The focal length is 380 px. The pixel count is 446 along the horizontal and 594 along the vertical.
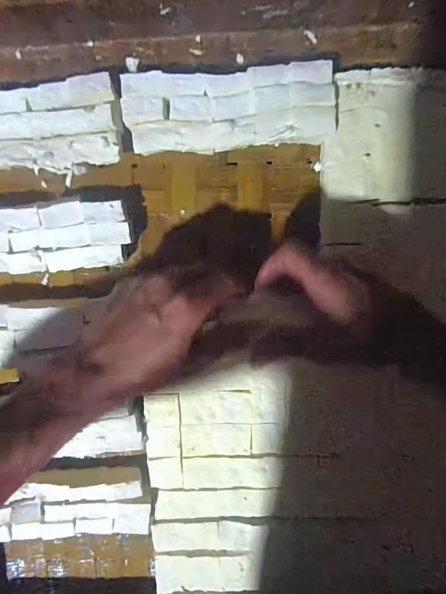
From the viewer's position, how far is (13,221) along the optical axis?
0.32m

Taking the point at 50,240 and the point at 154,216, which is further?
the point at 154,216

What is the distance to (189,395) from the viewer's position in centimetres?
35.4

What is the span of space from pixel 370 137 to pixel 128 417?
32.6 centimetres

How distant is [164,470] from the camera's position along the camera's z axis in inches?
13.98

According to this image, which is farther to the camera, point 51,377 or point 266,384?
point 266,384

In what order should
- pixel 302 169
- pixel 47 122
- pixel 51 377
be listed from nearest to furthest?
pixel 51 377, pixel 47 122, pixel 302 169

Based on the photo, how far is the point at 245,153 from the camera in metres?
0.36

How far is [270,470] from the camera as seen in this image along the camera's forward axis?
0.36 meters

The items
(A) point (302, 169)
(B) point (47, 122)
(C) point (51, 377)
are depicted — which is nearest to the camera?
(C) point (51, 377)

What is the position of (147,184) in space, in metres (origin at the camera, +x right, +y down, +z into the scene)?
(-0.072, -0.099, 0.357)

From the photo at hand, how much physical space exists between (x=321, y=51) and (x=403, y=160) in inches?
4.72

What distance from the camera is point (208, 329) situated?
274 mm

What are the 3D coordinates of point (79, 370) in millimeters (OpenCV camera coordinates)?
(-96, 50, 236)

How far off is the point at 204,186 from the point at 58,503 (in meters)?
0.34

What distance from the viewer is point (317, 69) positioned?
1.092 feet

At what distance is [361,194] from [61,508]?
1.334 feet

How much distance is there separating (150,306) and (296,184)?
7.55 inches

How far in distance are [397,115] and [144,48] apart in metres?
0.23

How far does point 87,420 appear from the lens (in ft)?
0.75

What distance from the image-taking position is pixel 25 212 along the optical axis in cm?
32.1

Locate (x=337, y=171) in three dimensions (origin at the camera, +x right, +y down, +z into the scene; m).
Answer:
(0.096, -0.104, 0.350)

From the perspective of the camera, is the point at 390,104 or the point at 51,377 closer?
the point at 51,377
